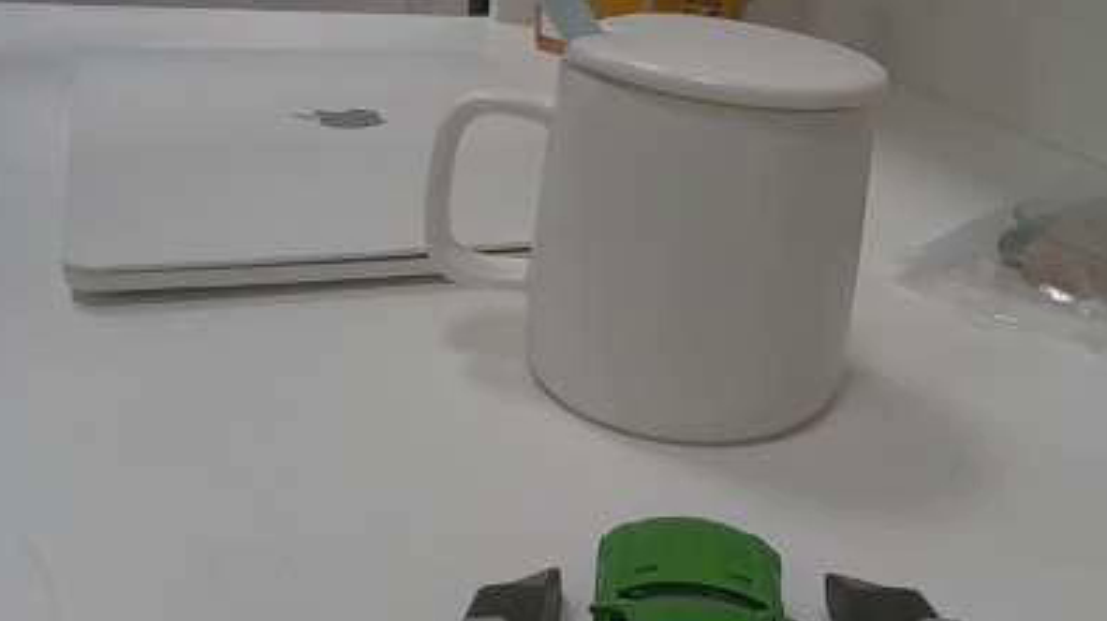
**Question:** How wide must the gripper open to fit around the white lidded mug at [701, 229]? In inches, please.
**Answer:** 4.6 inches

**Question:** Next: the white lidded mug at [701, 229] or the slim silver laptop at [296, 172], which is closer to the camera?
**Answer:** The white lidded mug

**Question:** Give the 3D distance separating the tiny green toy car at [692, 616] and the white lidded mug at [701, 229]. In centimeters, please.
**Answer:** 10.5 centimeters

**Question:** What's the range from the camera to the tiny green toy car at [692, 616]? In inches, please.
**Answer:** 7.6 inches

